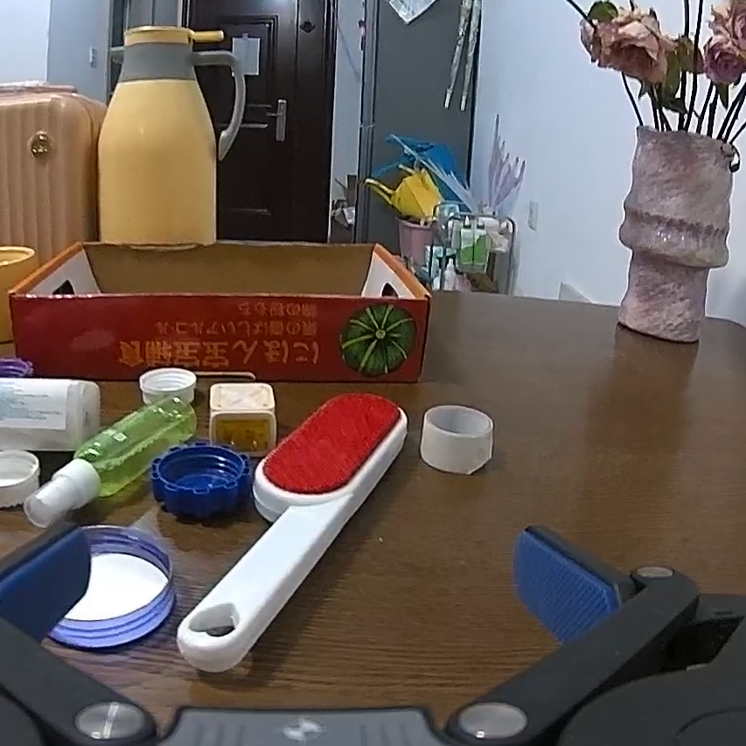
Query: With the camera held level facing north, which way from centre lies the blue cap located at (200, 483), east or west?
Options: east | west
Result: west
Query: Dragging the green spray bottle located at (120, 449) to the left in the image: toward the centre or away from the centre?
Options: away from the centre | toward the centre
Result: away from the centre
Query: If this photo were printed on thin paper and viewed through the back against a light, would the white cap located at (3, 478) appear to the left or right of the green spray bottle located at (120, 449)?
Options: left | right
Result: right
